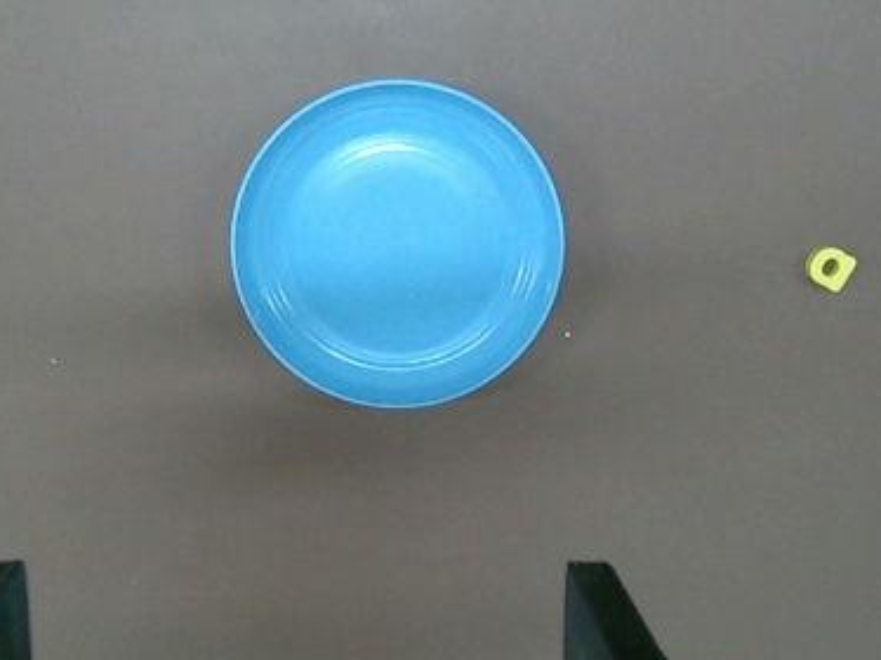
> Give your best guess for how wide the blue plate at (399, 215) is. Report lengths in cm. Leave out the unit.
19.8
